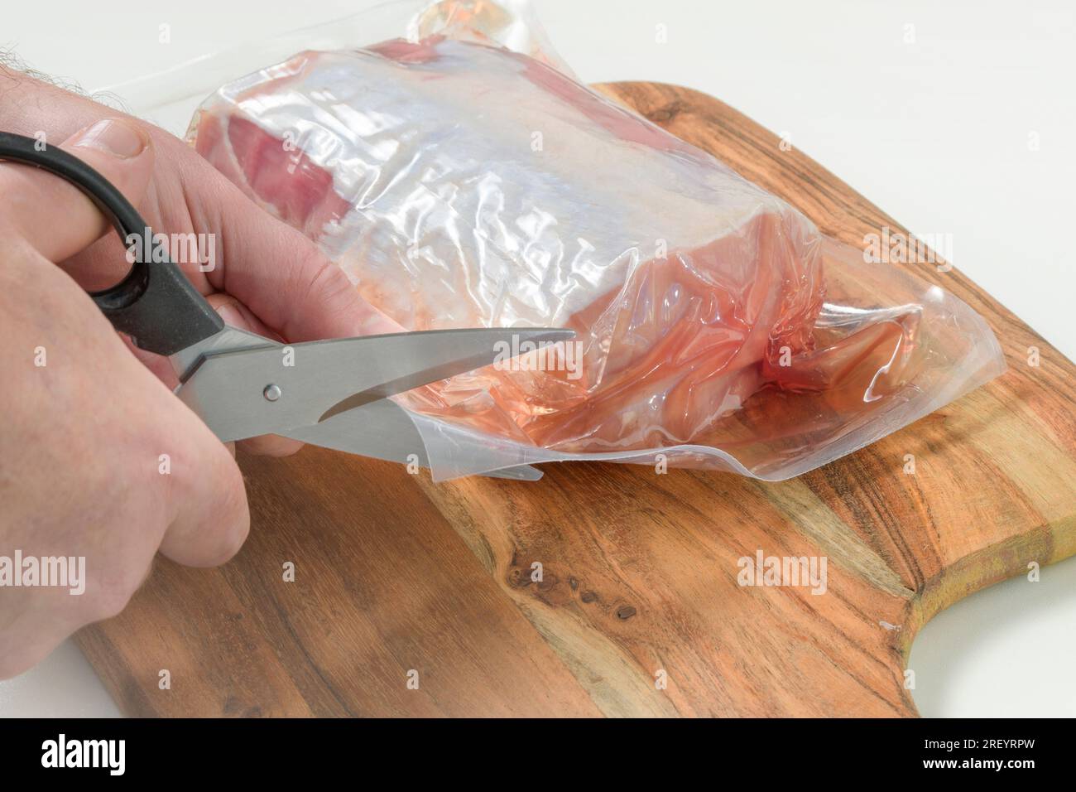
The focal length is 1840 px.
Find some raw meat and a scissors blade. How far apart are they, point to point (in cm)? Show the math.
Raw meat: at (591, 264), depth: about 48.6 cm
Scissors blade: at (332, 373), depth: about 42.8 cm
Gap across the image: about 6.9 cm
Depth gap = 48.6 - 42.8 = 5.8 cm
Distance = sqrt(gap across the image^2 + depth gap^2) = sqrt(6.9^2 + 5.8^2) = 9.0 cm
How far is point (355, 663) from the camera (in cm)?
45.0
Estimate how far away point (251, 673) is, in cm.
44.9
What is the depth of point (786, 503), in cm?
48.9
